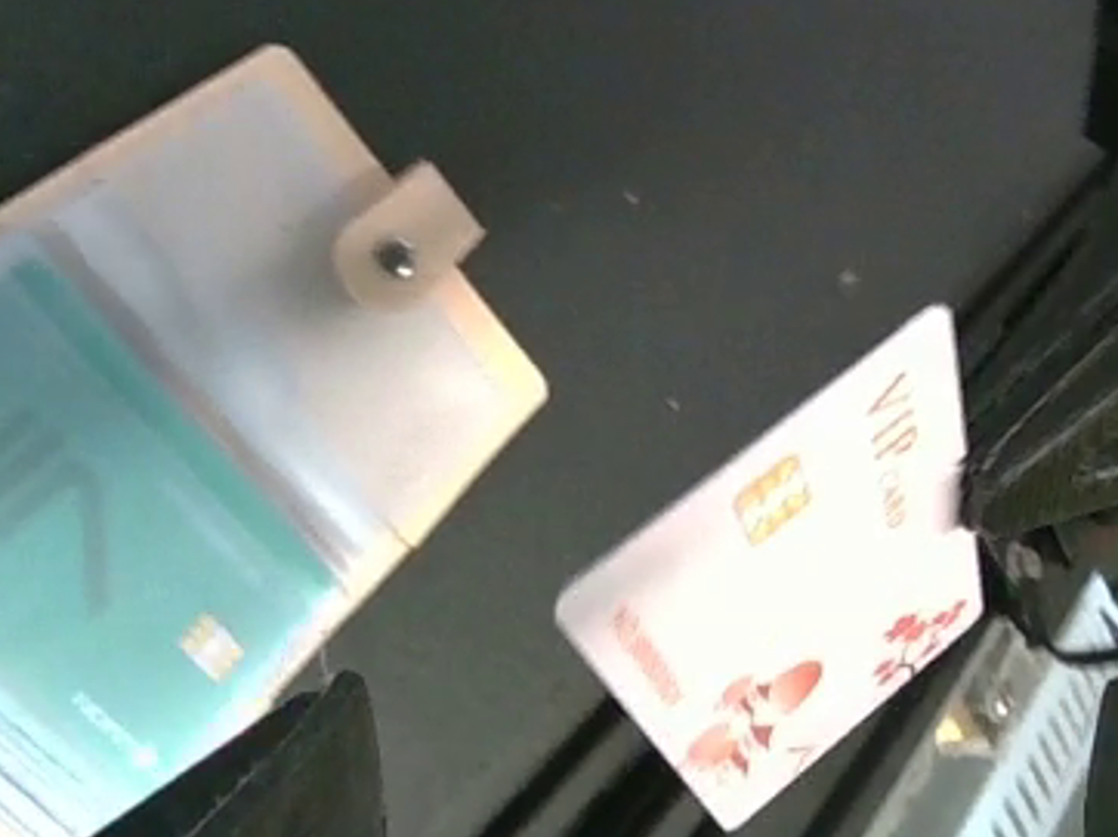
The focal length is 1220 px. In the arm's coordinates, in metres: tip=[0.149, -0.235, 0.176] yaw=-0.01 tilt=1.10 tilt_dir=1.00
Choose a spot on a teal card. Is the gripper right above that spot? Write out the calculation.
Teal card: pixel (29, 514)
Going straight down, the gripper lands at: (33, 798)
Gap right in the image: about -0.012 m
Gap up in the image: about 0.046 m
Image right, in the arm's axes = (cos(yaw), sin(yaw)) = (cos(-0.01), sin(-0.01)) = (1.000, -0.010)
Image up, in the arm's axes = (-sin(yaw), cos(yaw)) = (0.010, 1.000)
Move = gap right * image right + gap up * image up = -0.012 * (1.000, -0.010) + 0.046 * (0.010, 1.000) = (-0.012, 0.046) m
Target = tip + move = (0.149, -0.235) + (-0.012, 0.046) = (0.137, -0.189) m
Distance to move = sqrt((-0.012)^2 + 0.046^2) = 0.048 m
Lined up (within 0.02 m)? 0.048 >= 0.02, so no
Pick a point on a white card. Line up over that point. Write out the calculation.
White card: pixel (789, 560)
Going straight down, the gripper lands at: (33, 798)
Gap right in the image: about 0.035 m
Gap up in the image: about 0.025 m
Image right, in the arm's axes = (cos(yaw), sin(yaw)) = (cos(-0.01), sin(-0.01)) = (1.000, -0.010)
Image up, in the arm's axes = (-sin(yaw), cos(yaw)) = (0.010, 1.000)
Move = gap right * image right + gap up * image up = 0.035 * (1.000, -0.010) + 0.025 * (0.010, 1.000) = (0.035, 0.025) m
Target = tip + move = (0.149, -0.235) + (0.035, 0.025) = (0.184, -0.210) m
Distance to move = sqrt(0.035^2 + 0.025^2) = 0.043 m
Already lined up (within 0.02 m)? 0.043 >= 0.02, so no
